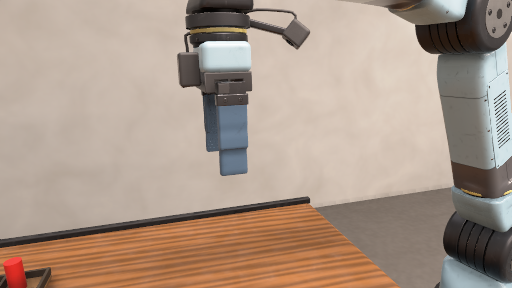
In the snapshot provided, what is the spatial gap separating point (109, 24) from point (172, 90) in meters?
0.648

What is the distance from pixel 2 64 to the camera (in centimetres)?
236.7

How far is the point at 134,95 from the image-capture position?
8.681 feet

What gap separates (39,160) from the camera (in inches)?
100.93

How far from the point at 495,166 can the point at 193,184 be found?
2.530 meters

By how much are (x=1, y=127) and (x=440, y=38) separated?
9.382ft

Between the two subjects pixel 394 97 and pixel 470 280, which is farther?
pixel 394 97

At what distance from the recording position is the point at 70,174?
264.5cm

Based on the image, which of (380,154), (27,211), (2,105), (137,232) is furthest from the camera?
(380,154)

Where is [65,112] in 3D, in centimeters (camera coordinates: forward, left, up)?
(254.0, 142.9, 23.6)

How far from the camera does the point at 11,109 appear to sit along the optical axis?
8.008ft

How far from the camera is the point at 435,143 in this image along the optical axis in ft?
11.664

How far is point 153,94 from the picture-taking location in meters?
2.683

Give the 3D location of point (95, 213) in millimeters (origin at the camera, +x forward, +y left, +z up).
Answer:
(2762, 1309, -567)

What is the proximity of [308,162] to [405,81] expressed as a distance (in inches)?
48.80

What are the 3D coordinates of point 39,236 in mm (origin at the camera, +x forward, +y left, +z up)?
(869, 555, -237)

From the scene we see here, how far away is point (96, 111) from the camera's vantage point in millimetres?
2597

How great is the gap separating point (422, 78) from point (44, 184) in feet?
11.430

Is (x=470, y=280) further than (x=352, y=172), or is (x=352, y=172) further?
(x=352, y=172)

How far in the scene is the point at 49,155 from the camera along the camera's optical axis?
8.447 feet

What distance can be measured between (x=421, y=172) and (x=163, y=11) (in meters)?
2.964

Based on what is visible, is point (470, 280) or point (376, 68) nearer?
point (470, 280)

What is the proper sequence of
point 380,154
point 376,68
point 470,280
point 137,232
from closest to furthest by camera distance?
point 470,280
point 137,232
point 376,68
point 380,154
